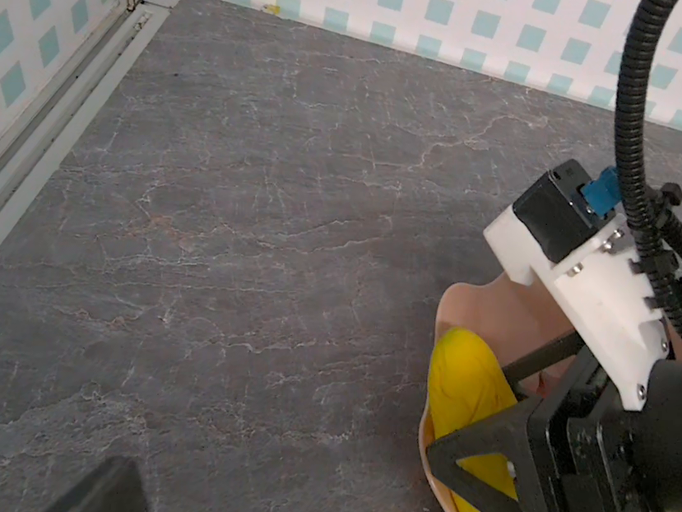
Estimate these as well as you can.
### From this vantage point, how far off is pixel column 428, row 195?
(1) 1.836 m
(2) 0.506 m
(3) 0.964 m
(2)

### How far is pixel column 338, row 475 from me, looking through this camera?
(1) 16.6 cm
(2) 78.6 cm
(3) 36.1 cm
(3)

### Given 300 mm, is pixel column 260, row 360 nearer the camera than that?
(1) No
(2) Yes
(1)

